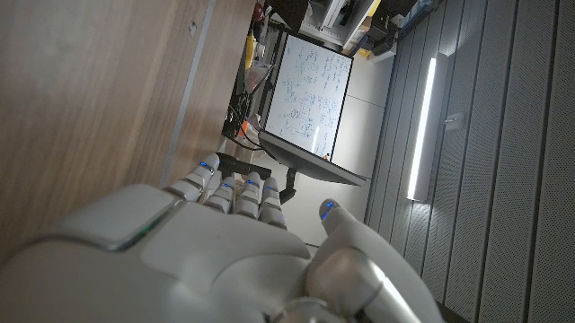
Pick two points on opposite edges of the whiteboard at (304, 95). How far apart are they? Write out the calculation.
Real size: about 76.3 cm
Edge pixels: (275, 88), (342, 105)
Apparent size = sqrt((342 - 275)^2 + (105 - 88)^2) = 69 px
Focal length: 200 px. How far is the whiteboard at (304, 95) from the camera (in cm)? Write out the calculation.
Distance = focal length * real size / apparent size = 200 * 76.3 / 69 = 221.2 cm
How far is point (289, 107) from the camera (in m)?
2.123
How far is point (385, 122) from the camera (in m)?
2.467
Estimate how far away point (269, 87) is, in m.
2.082
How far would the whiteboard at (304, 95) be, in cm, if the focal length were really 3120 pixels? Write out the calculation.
Distance = focal length * real size / apparent size = 3120 * 76.3 / 69 = 3450.1 cm
